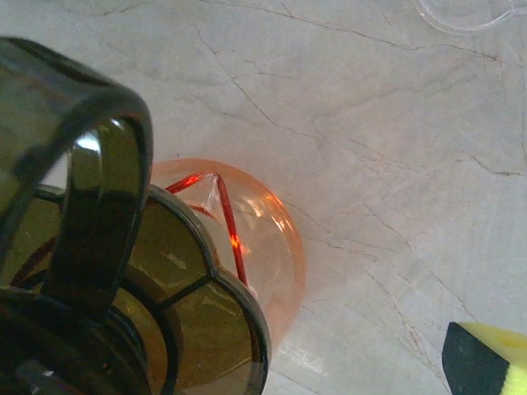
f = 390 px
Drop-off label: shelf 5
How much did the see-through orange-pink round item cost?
I can't tell its price from a photo.
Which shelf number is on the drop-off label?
Shelf 5
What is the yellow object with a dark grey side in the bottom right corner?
It looks like a sponge
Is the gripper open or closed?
Can't tell, its jaws aren't clearly visible
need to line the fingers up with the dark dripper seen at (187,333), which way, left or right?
Left
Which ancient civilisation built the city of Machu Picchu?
The Inca
